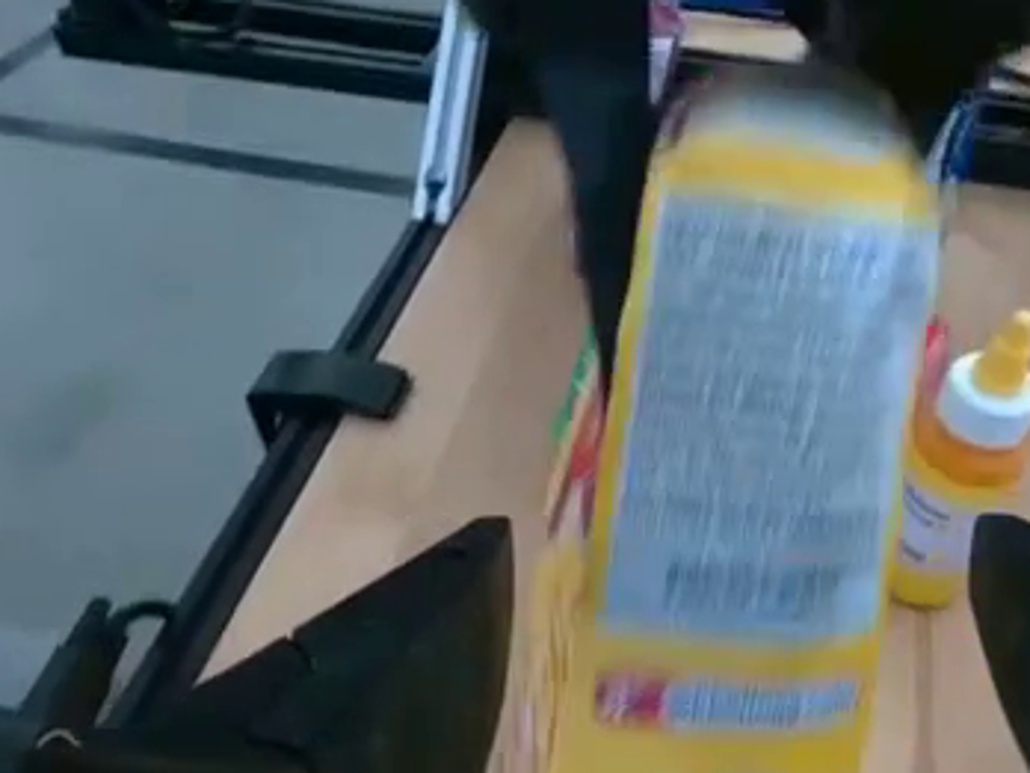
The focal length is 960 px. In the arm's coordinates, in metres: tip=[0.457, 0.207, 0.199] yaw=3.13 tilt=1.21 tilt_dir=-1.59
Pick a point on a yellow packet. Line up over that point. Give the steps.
Yellow packet: pixel (711, 608)
Where the gripper would land: (737, 573)
Offset right in the image ≈ -0.003 m
Offset up in the image ≈ -0.002 m
Image right, in the arm's axes = (cos(yaw), sin(yaw)) = (cos(3.13), sin(3.13)) = (-1.000, 0.012)
Image up, in the arm's axes = (-sin(yaw), cos(yaw)) = (-0.012, -1.000)
Move = offset right · image right + offset up · image up = -0.003 · (-1.000, 0.012) + (-0.002) · (-0.012, -1.000) = (0.003, 0.002) m
Goal = tip + move = (0.457, 0.207) + (0.003, 0.002) = (0.460, 0.209) m
Length of the move = √(0.003² + 0.002²) = 0.004 m
Lined up already (within 0.02 m)? 0.004 < 0.02, so yes
